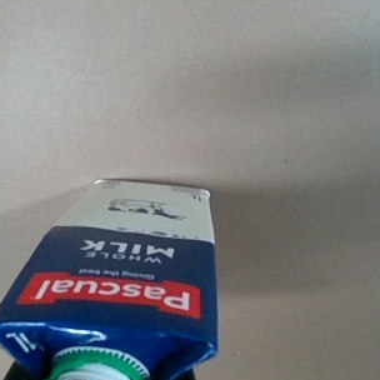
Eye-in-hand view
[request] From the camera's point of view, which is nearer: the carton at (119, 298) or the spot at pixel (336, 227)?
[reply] the carton at (119, 298)
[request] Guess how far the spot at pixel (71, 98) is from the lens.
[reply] 0.305 m
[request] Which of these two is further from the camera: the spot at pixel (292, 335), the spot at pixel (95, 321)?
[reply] the spot at pixel (292, 335)
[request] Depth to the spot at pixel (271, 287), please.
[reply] 0.339 m
